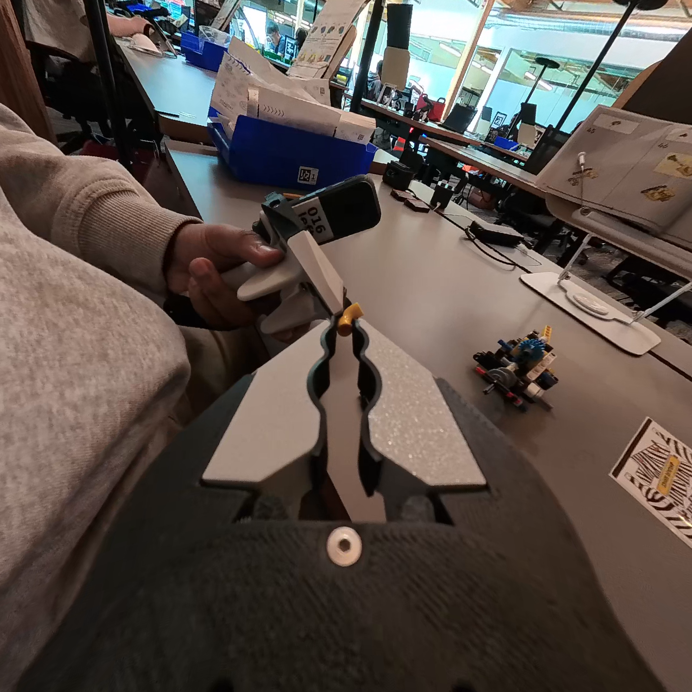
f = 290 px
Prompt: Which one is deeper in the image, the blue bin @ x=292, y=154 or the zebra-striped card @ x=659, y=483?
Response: The blue bin.

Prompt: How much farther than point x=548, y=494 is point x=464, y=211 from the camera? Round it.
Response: About 0.79 m.

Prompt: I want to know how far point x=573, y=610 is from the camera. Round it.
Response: About 0.05 m.

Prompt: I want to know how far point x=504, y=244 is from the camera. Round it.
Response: About 0.72 m.

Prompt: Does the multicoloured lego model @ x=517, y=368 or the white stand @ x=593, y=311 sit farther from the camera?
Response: The white stand.

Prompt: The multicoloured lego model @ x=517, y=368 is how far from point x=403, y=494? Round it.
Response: About 0.25 m.

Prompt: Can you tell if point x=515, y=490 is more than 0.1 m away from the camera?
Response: No.

